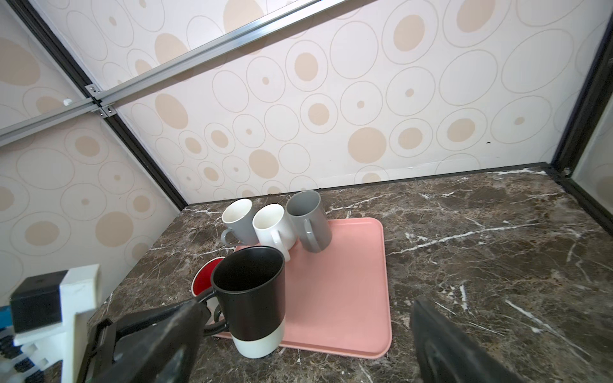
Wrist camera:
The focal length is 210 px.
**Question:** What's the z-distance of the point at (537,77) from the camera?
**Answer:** roughly 16.8 in

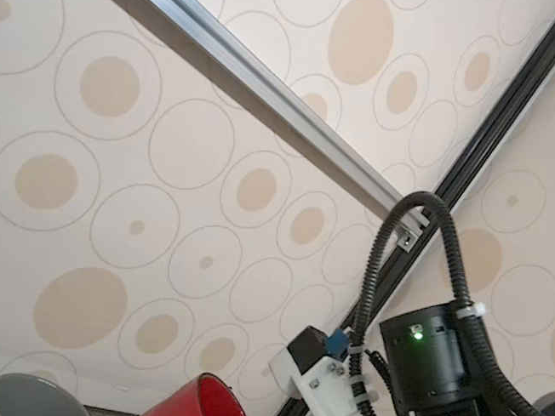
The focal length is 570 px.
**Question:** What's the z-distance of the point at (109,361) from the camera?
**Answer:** roughly 29.4 in

